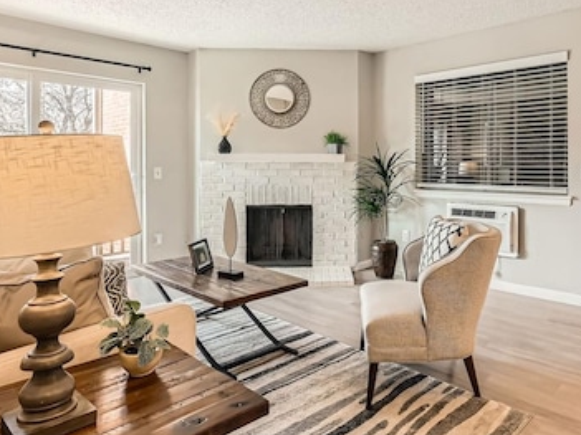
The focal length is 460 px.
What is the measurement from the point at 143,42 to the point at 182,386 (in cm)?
428

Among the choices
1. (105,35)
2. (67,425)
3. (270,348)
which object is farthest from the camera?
(105,35)

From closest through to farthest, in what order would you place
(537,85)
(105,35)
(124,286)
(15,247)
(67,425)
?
(15,247) → (67,425) → (124,286) → (537,85) → (105,35)

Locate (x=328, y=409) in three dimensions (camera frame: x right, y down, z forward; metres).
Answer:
(0.20, 0.90, 2.27)

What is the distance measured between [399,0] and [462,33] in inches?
45.9

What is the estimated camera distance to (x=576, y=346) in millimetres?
2788

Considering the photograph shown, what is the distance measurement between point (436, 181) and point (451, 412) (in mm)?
2753

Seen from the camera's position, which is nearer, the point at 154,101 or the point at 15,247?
the point at 15,247

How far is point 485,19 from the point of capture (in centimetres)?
359

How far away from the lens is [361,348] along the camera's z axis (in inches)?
116

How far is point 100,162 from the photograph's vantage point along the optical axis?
42.4 inches

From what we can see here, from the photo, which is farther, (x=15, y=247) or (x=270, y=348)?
(x=270, y=348)

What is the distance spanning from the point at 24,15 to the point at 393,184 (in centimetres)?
368

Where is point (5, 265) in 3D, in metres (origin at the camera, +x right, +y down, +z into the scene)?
(-1.41, 0.22, 2.58)

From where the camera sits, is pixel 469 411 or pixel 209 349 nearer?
pixel 469 411

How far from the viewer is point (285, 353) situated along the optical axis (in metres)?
2.93

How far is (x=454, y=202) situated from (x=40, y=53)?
4.00 meters

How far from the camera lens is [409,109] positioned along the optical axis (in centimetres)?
463

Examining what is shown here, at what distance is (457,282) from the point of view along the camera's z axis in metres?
2.14

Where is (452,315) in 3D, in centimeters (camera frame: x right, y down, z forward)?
(80, 47, 219)

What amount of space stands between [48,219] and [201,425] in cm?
60

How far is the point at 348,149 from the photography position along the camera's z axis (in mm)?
4883

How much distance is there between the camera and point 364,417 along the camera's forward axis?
218cm
